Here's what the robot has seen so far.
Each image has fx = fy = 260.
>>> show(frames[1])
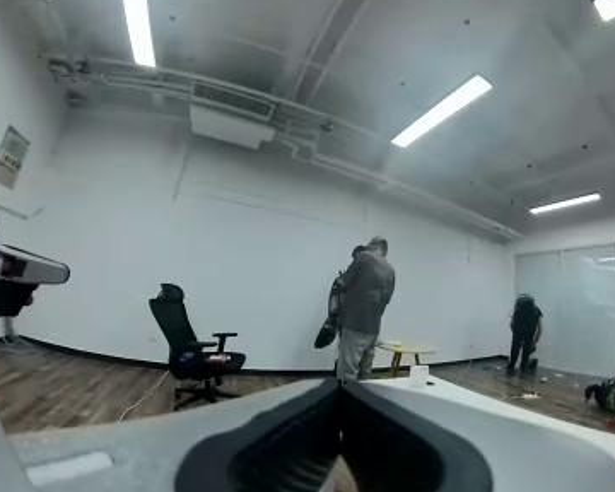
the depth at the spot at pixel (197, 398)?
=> roughly 1.8 m
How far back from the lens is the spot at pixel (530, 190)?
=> roughly 3.7 m
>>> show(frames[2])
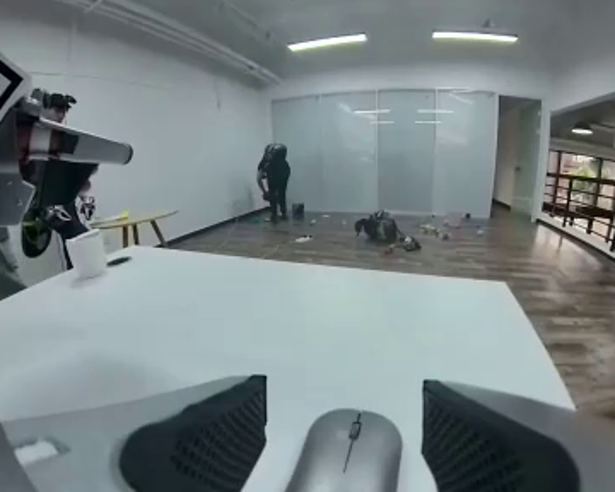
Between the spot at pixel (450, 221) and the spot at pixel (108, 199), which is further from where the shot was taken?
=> the spot at pixel (450, 221)
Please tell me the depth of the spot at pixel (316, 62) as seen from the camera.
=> roughly 4.1 m
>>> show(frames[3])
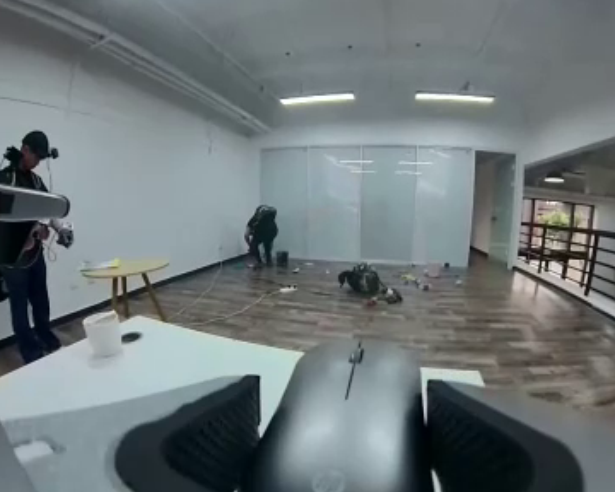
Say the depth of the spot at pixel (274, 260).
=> roughly 4.7 m
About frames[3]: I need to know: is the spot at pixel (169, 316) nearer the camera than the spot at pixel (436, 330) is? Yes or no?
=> no
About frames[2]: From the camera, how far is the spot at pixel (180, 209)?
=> roughly 3.3 m
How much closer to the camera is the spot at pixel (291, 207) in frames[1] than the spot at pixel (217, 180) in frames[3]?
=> 0.9 m
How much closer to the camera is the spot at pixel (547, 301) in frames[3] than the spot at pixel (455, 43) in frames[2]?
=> 1.0 m
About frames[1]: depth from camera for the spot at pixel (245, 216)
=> roughly 3.0 m
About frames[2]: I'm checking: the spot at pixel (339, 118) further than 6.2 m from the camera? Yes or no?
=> no
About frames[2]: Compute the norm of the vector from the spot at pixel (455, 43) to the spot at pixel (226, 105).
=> roughly 3.7 m
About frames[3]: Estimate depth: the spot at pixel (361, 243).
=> roughly 4.6 m
